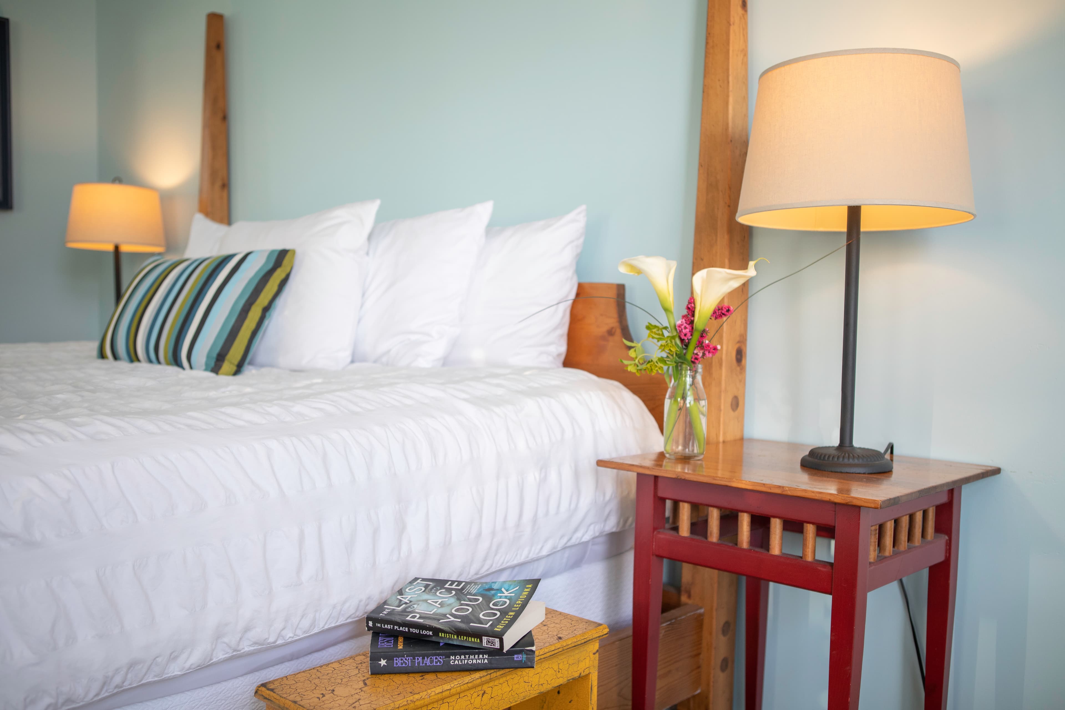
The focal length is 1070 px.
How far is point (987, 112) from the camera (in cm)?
178.8
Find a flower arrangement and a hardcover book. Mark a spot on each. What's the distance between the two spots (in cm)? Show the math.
Flower arrangement: pixel (682, 346), depth ≈ 179.3 cm
Hardcover book: pixel (460, 611), depth ≈ 142.7 cm
Difference in the image plane ≈ 49.8 cm
Depth difference = 179.3 - 142.7 = 36.6 cm
Straight-line distance = sqrt(difference in the image plane^2 + depth difference^2) = sqrt(49.8^2 + 36.6^2) = 61.8 cm
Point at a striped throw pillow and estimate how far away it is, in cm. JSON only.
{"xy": [197, 311], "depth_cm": 226.3}
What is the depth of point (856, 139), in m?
1.598
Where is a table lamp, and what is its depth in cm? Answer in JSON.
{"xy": [857, 170], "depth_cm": 159.1}
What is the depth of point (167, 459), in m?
1.416
